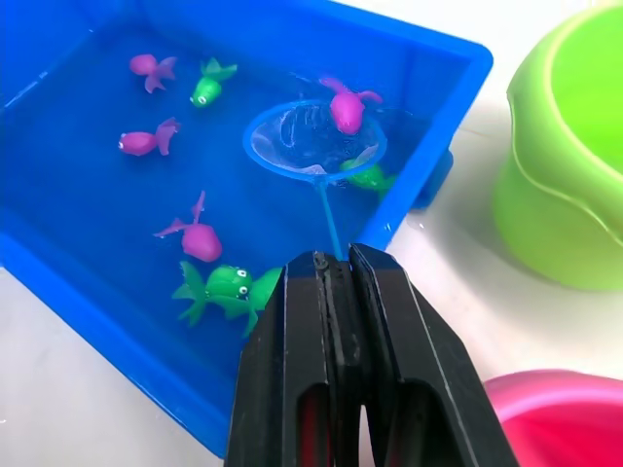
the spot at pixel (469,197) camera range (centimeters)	22
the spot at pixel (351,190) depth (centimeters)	21
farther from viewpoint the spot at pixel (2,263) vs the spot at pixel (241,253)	spot at pixel (241,253)
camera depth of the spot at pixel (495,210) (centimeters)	21
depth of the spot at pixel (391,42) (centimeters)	19
